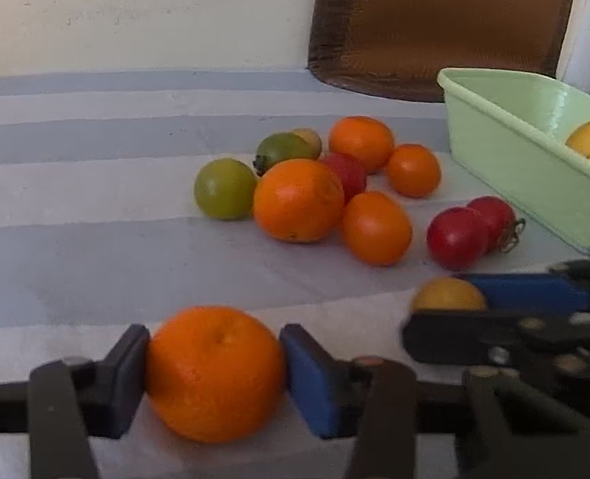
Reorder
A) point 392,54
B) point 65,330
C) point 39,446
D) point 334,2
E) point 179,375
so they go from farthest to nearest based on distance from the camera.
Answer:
point 392,54 > point 334,2 > point 65,330 > point 179,375 > point 39,446

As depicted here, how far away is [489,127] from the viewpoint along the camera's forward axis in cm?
29.7

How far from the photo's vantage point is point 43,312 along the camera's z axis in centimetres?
17.3

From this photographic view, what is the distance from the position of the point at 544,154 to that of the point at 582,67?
0.512 m

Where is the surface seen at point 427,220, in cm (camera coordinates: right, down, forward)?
(7.1, -1.0, 27.4)

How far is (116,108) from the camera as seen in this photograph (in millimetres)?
338

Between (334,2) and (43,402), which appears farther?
(334,2)

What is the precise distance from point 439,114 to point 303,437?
0.345m

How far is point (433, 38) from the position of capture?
1.705 feet

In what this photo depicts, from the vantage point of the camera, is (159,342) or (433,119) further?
(433,119)

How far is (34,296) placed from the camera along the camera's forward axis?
17.8cm

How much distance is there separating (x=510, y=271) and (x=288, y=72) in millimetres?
311

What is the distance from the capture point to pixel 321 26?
1.538ft

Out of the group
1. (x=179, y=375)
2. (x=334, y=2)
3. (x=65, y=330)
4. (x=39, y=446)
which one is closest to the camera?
(x=39, y=446)

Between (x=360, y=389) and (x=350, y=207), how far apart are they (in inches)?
4.87

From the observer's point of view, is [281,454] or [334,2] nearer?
[281,454]

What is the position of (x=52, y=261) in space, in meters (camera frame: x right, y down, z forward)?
(-0.097, 0.010, 0.195)

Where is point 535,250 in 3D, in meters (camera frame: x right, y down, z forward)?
(0.134, 0.007, 0.268)

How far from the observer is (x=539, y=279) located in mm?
177

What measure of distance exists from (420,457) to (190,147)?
215mm

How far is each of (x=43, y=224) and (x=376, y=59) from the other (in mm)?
395

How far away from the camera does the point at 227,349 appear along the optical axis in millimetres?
132

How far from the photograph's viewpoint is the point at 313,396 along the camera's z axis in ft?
0.384
